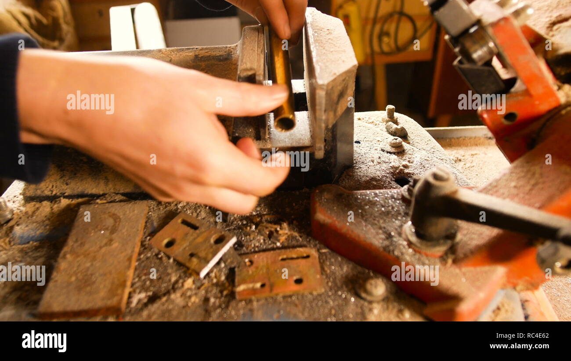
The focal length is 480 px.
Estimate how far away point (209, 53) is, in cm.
51.3
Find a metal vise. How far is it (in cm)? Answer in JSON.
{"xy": [309, 94], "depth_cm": 41.6}
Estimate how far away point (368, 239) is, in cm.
35.9
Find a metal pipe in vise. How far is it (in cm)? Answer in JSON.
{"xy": [280, 78], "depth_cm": 38.7}
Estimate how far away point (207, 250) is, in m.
0.376
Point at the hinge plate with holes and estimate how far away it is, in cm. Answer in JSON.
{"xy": [279, 273], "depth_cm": 36.1}
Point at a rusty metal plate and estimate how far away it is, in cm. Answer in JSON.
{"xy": [96, 261], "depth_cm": 36.7}
